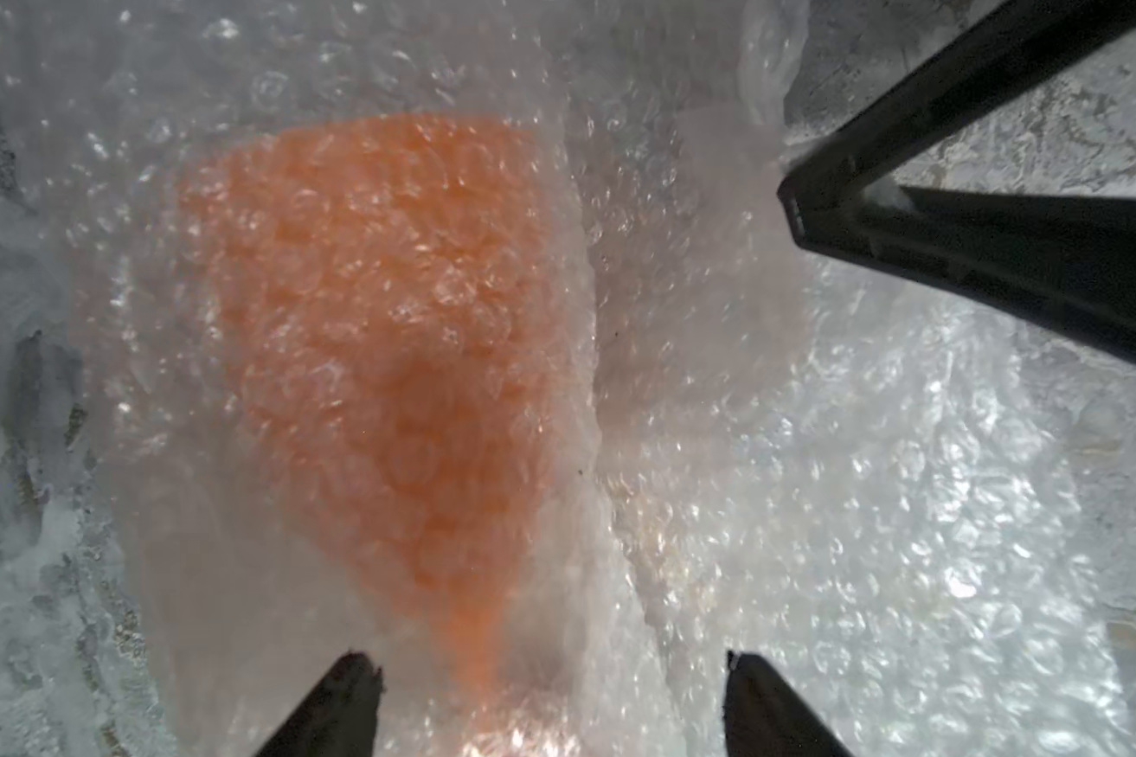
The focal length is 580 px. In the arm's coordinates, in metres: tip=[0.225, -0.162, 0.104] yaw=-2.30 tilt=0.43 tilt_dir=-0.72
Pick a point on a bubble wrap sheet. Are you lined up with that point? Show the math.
Bubble wrap sheet: pixel (737, 439)
Spot straight below the gripper: (558, 520)
Error right in the image ≈ 0.059 m
Error up in the image ≈ 0.026 m
Image right, in the arm's axes = (cos(yaw), sin(yaw)) = (cos(-2.30), sin(-2.30)) = (-0.666, -0.746)
Image up, in the arm's axes = (-sin(yaw), cos(yaw)) = (0.746, -0.666)
Move = error right × image right + error up × image up = 0.059 × (-0.666, -0.746) + 0.026 × (0.746, -0.666) = (-0.020, -0.061) m
Target = tip + move = (0.225, -0.162) + (-0.020, -0.061) = (0.205, -0.223) m
Length of the move = √((-0.020)² + (-0.061)²) = 0.064 m
Lined up (within 0.02 m)? 0.064 ≥ 0.02, so no
